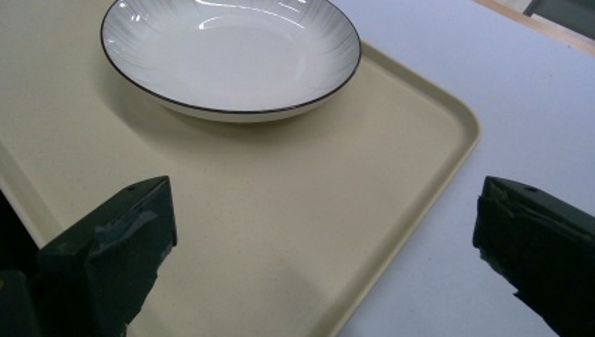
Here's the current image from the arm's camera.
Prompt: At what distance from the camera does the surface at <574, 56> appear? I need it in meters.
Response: 0.355 m.

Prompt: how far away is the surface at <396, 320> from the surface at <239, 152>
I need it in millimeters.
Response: 129 mm.

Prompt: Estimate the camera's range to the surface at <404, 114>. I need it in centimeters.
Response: 23.9 cm.

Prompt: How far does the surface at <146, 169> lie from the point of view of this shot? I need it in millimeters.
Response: 178 mm.

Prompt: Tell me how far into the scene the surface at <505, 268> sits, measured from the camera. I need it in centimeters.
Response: 7.6 cm.

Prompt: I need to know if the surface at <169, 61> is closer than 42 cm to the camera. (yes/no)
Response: Yes.

